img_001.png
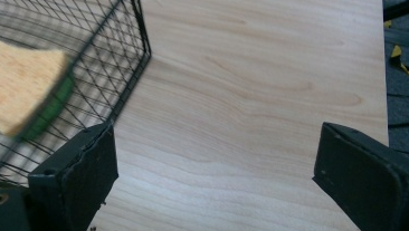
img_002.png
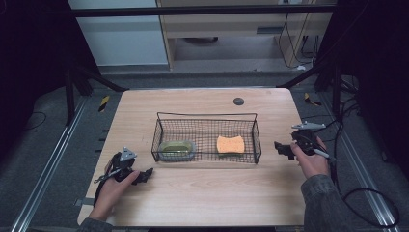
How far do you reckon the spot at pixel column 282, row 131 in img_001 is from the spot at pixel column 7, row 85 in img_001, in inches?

8.4 in

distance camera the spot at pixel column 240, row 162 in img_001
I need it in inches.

7.2 in

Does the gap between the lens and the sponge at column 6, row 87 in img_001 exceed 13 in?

no

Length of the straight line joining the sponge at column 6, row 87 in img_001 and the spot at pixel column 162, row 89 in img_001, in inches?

4.6 in

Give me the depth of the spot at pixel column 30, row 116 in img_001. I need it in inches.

6.6 in

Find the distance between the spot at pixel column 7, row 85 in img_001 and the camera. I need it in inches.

6.9 in

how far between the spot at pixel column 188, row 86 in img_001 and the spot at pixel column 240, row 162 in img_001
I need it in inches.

3.1 in

